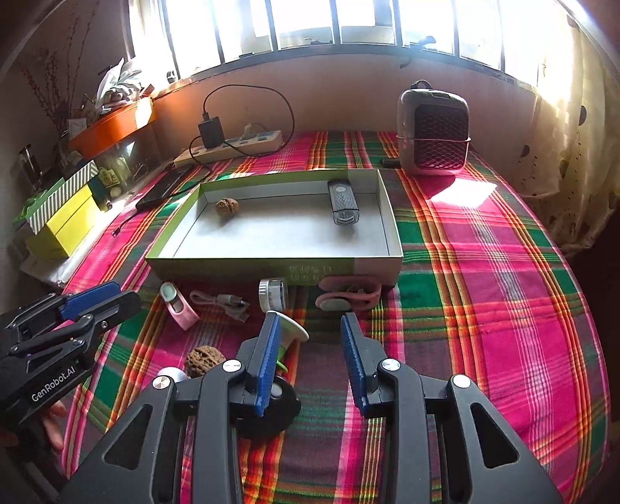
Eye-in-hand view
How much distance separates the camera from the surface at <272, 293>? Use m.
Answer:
0.17
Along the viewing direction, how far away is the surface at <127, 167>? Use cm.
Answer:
45
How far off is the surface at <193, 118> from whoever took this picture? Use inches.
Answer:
20
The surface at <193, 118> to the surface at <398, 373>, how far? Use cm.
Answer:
69
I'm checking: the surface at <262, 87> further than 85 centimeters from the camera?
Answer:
No.
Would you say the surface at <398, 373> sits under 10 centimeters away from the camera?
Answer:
Yes.
